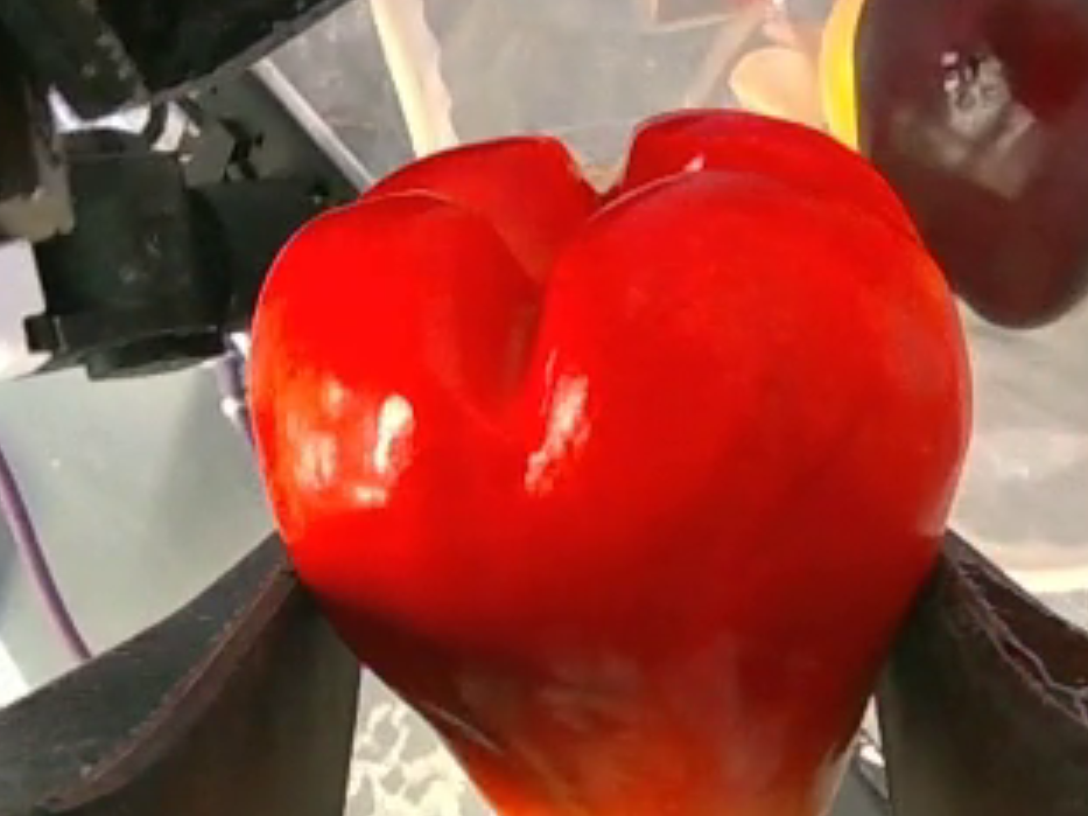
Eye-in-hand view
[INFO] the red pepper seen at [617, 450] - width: 6.3 cm.
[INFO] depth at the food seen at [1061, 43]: 24.0 cm.
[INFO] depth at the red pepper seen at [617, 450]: 10.7 cm.
